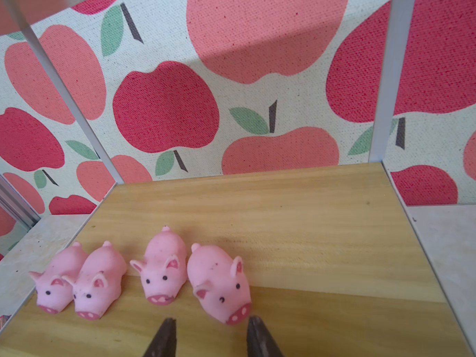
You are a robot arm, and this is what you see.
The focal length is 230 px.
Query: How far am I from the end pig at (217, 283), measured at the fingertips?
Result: About 37 mm.
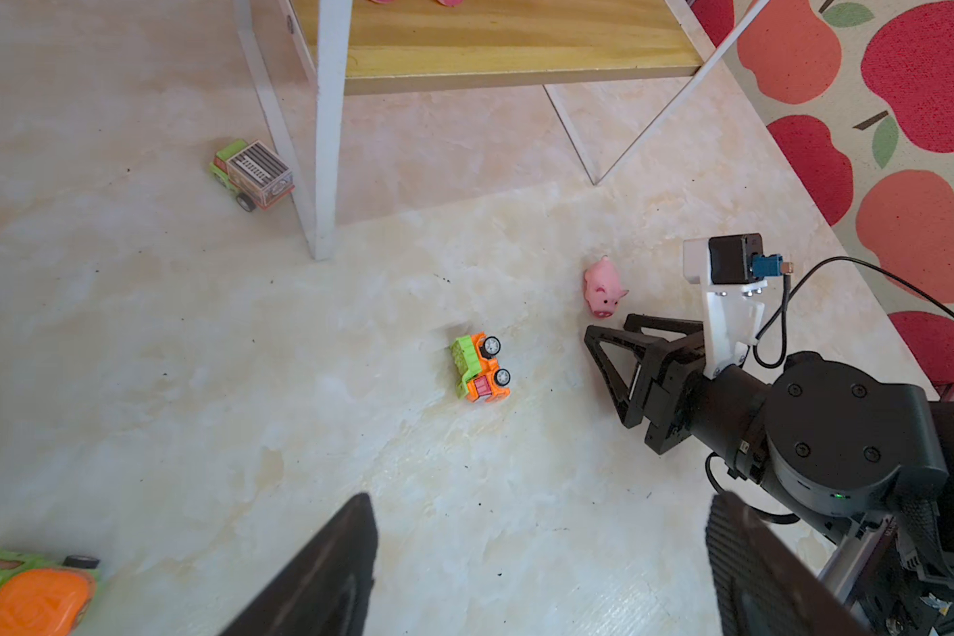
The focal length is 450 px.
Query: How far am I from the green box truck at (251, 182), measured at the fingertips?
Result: About 292 mm.
